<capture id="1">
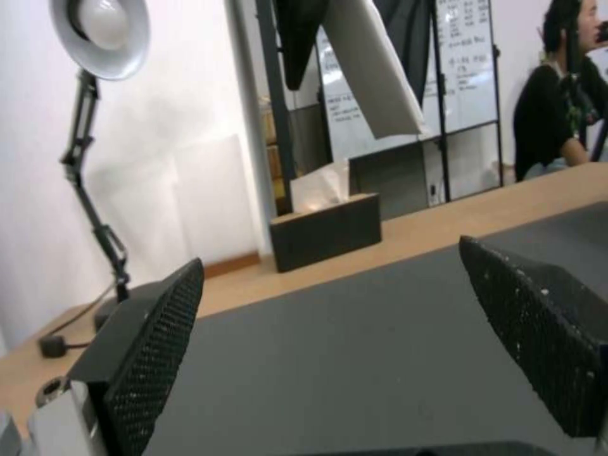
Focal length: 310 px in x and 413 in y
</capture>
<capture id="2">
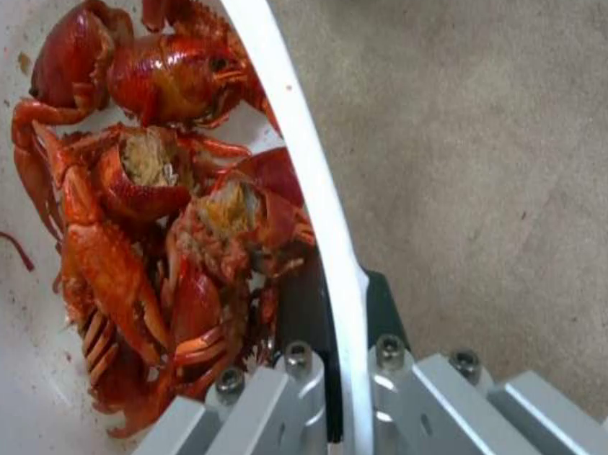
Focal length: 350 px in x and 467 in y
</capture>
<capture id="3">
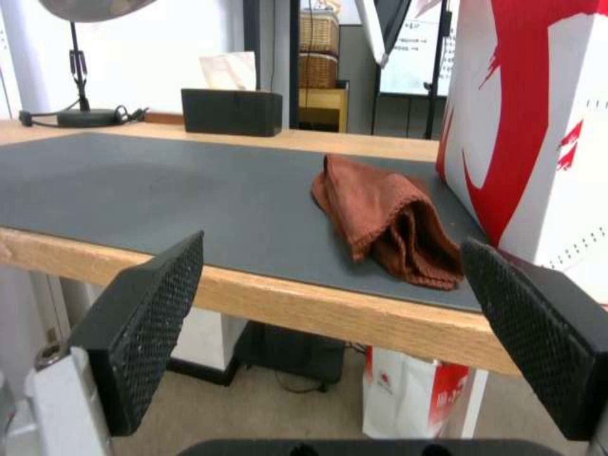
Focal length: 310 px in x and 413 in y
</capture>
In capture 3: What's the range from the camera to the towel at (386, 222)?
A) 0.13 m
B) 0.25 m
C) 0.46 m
B
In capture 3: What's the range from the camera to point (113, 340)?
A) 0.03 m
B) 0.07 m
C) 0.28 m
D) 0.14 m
B
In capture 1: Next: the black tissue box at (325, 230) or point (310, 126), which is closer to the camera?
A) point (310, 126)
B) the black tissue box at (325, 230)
B
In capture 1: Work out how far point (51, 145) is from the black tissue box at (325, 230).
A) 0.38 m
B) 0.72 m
B
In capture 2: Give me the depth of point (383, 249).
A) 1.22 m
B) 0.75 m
B
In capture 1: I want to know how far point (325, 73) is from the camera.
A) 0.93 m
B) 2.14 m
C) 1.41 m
B
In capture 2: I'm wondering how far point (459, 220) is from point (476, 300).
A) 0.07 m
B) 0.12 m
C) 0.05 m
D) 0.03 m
B
